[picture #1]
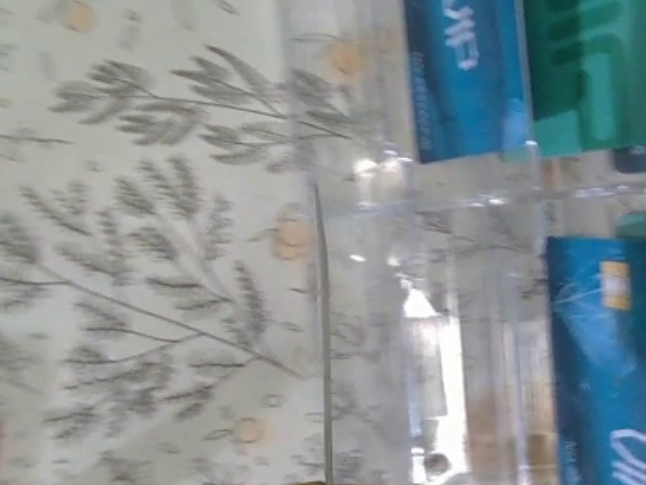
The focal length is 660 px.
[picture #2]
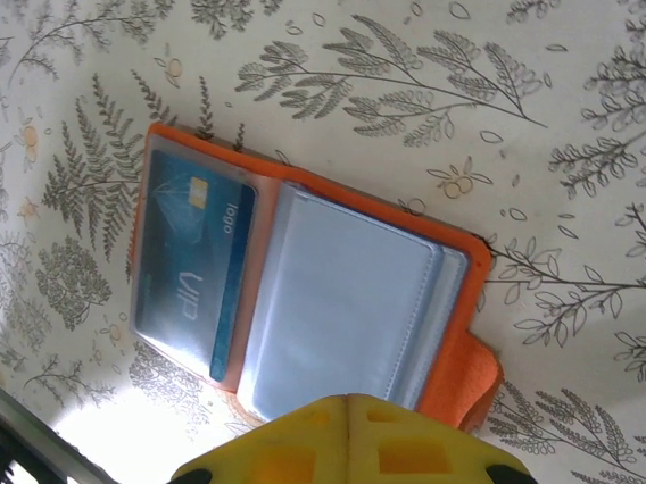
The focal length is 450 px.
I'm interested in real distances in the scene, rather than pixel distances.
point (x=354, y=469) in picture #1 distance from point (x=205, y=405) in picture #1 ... 5.6 cm
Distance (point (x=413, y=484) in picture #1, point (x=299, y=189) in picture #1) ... 10.9 cm
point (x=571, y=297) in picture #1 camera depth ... 16.5 cm
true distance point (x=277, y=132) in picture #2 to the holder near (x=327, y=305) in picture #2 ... 6.7 cm
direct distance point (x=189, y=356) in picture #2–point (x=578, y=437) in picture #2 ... 15.0 cm
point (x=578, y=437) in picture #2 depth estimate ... 12.6 cm
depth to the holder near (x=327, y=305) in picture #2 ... 15.3 cm
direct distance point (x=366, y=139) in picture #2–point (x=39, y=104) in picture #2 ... 20.1 cm
